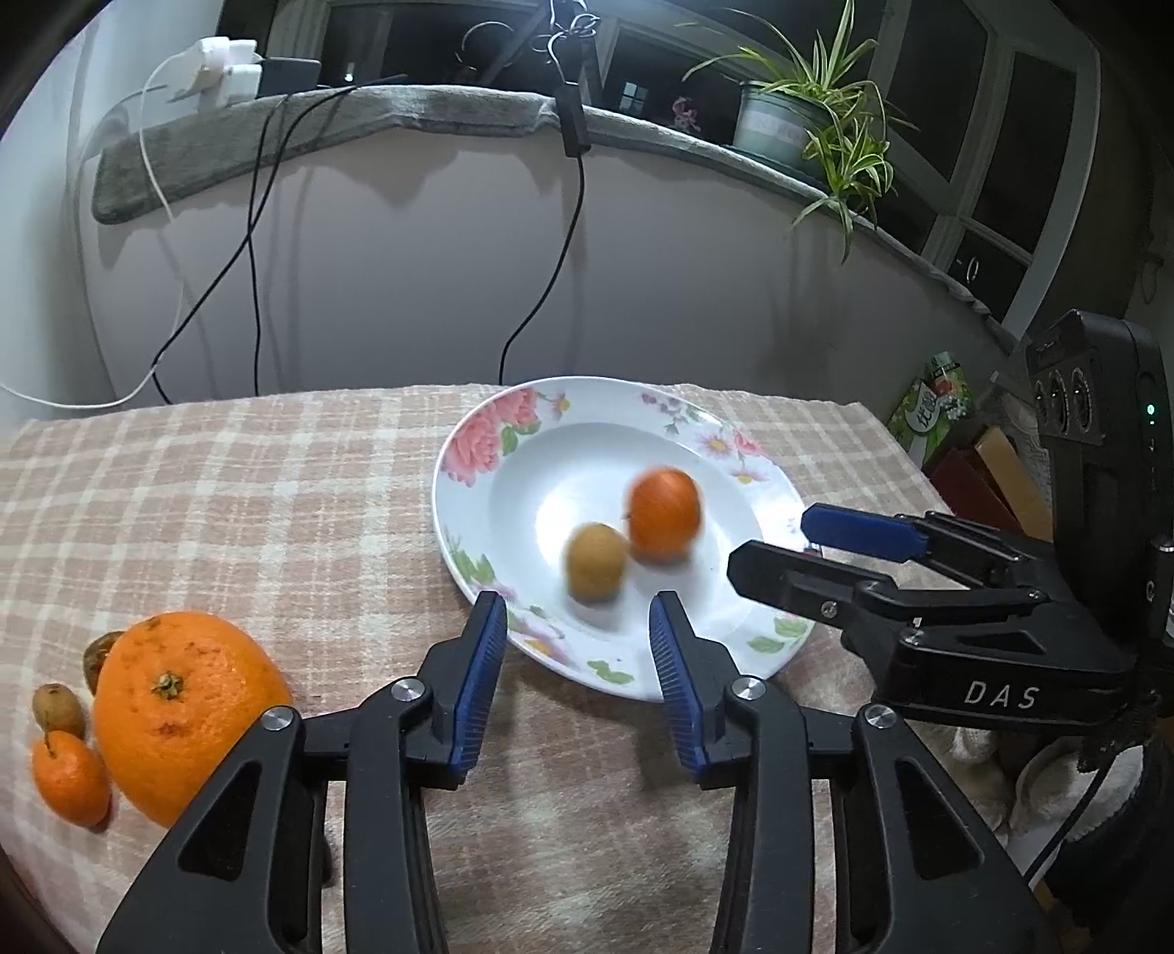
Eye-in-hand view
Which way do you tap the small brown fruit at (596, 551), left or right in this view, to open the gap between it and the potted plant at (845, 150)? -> left
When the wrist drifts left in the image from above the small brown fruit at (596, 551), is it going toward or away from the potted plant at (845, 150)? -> away from
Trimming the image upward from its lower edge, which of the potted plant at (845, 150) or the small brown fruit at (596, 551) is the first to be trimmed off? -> the small brown fruit
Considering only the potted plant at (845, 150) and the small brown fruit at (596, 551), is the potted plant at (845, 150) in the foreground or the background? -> the background
